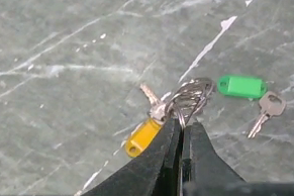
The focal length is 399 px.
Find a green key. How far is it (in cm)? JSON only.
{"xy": [239, 86], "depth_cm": 39.8}
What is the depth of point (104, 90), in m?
0.41
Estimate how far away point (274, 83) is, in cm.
40.4
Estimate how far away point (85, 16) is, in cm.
44.6
